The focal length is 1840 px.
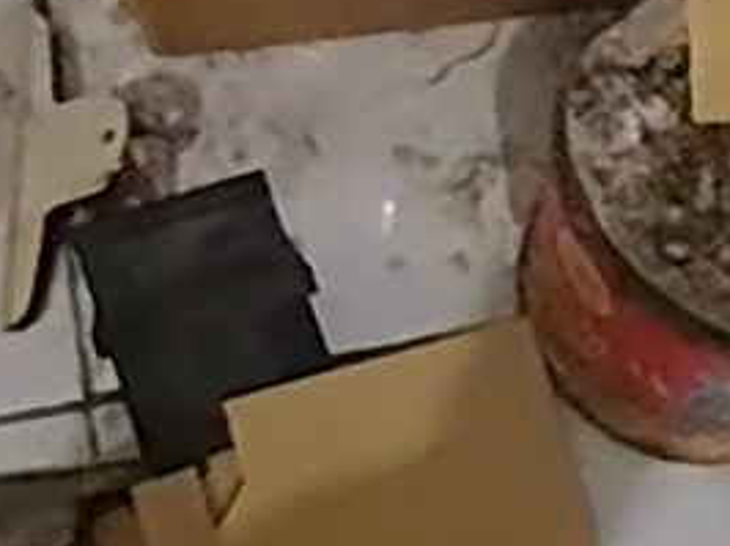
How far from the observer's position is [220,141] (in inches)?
31.74

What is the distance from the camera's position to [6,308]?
78.3cm

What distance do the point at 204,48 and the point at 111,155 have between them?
6.7 cm

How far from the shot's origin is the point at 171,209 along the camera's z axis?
31.08 inches

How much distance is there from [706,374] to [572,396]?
10.0cm

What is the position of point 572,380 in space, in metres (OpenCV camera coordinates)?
(0.084, 0.043, 0.742)

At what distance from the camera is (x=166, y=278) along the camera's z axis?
773mm

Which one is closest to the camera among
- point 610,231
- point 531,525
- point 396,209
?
point 610,231

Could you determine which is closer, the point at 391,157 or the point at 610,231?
the point at 610,231

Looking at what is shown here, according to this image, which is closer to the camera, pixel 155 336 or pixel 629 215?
pixel 629 215

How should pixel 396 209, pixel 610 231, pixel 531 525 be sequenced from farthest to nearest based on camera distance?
1. pixel 396 209
2. pixel 531 525
3. pixel 610 231

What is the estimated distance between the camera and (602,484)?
2.461ft

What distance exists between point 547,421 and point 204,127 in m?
0.204

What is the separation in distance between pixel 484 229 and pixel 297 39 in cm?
11.7

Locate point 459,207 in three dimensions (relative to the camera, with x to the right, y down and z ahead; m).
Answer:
(0.041, -0.028, 0.795)

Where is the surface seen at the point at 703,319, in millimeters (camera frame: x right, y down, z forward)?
(114, 16, 616)

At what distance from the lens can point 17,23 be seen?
2.712ft

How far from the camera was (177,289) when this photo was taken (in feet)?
2.526

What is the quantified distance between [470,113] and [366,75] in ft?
0.161

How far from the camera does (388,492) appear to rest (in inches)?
28.91

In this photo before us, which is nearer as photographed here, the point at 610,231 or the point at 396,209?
the point at 610,231

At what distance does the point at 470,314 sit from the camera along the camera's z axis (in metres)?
0.779

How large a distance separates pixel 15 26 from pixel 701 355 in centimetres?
35.8
